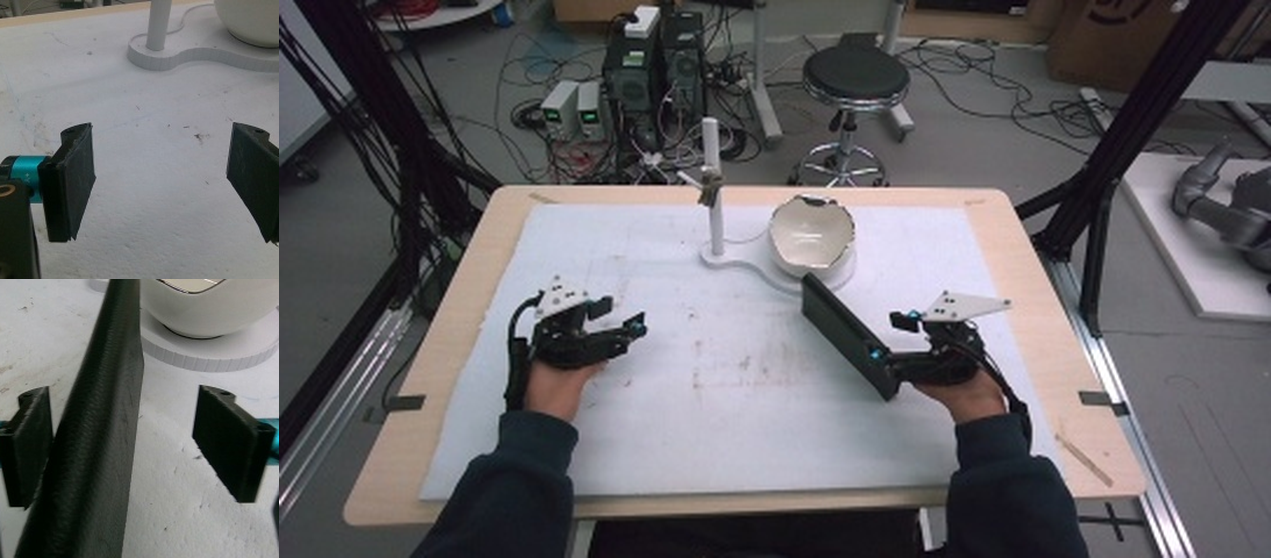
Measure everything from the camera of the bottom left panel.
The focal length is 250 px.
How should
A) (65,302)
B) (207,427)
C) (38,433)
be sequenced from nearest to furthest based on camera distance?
(38,433), (207,427), (65,302)

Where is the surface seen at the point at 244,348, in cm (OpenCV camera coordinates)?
(9.7, -6.6, 25.3)

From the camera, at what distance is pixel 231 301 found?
201 millimetres

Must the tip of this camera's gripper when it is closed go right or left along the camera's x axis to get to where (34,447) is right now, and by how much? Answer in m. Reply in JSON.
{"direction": "left", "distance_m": 0.028}

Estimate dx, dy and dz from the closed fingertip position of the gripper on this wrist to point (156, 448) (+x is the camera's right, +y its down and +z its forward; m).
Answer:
(0.019, 0.016, 0.081)

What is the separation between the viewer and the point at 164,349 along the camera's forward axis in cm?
24.7

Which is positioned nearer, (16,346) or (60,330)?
(16,346)

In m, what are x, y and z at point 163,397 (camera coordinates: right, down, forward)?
(0.020, -0.019, 0.225)

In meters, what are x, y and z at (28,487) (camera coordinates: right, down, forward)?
(-0.036, 0.023, 0.078)

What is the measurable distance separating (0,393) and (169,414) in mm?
151

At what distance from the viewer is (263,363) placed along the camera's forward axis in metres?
0.261

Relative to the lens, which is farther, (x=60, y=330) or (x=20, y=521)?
(x=60, y=330)

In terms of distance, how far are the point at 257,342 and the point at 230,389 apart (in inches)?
2.47

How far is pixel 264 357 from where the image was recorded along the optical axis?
25.8cm

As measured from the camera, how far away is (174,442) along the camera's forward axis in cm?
19.8

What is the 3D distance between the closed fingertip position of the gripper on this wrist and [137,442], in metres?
0.084

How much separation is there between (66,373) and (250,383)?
6.64 inches

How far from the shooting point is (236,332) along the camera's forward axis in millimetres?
266

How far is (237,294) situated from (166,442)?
12.0cm

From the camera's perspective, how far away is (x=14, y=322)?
0.285m

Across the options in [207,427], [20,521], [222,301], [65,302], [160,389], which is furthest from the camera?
[65,302]

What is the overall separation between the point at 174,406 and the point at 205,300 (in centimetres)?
8.4

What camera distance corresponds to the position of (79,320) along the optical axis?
29.2 centimetres

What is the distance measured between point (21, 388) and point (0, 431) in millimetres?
168

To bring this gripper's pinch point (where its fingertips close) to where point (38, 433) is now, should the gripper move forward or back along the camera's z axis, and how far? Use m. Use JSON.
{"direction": "back", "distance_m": 0.026}

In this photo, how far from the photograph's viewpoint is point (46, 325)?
0.932 ft

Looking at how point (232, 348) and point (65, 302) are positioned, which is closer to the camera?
point (232, 348)
